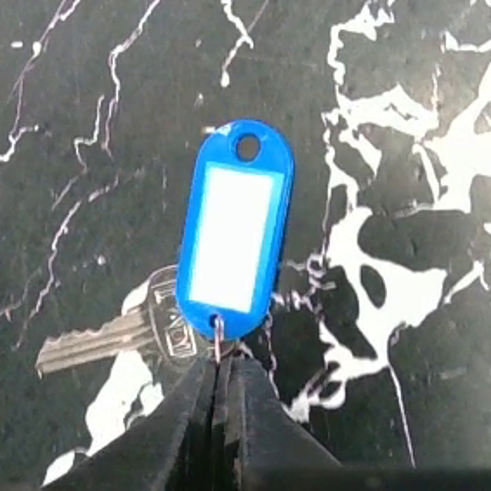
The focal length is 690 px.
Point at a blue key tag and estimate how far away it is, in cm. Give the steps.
Pixel: (236, 236)
Opposite edges: (220, 320), (251, 119)
Apparent span = √((251 - 220)² + (320 - 119)²) = 203 px
Real span ≈ 4.5 cm
Depth = focal length × real span / apparent span = 690 × 4.5 / 203 = 15.3 cm
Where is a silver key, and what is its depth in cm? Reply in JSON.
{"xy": [103, 339], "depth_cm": 16.6}
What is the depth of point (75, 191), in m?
0.164
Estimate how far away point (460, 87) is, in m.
0.140
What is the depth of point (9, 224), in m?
0.169
